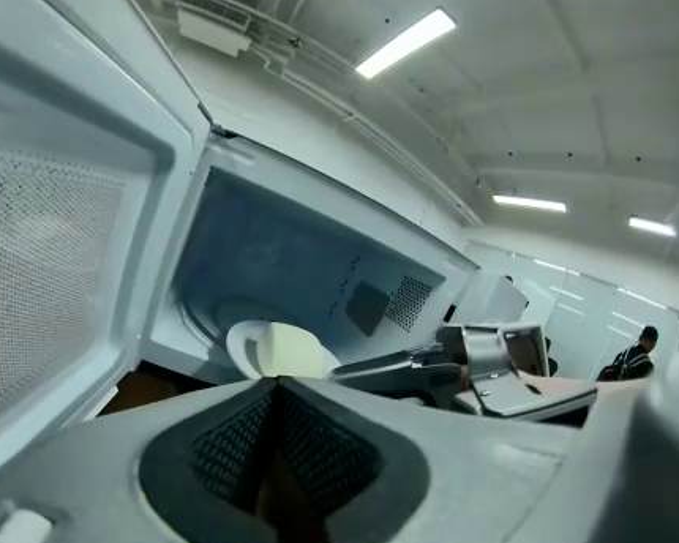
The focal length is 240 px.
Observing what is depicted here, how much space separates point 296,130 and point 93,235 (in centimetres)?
364.9

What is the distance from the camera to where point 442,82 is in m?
2.79

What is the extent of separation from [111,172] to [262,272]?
40.4cm

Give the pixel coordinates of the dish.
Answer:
[275, 349]

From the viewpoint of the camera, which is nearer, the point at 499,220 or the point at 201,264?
the point at 201,264

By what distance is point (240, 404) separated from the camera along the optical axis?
79 mm

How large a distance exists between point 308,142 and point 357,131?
2.757 feet

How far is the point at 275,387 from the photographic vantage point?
98mm

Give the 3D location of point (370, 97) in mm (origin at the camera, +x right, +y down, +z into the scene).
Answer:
(558, -2521, 3072)

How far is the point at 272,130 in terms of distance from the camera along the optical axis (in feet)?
9.69

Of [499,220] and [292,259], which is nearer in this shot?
[292,259]

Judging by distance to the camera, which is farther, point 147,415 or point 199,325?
point 199,325

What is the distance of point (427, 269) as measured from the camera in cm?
28.0

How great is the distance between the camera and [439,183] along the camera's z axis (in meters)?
4.05

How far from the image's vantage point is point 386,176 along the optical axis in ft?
12.82

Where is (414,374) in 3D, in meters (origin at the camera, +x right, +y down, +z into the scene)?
(0.057, 0.076, 0.173)

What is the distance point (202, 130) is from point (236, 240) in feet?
1.07

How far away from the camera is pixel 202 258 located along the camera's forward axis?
1.335 feet
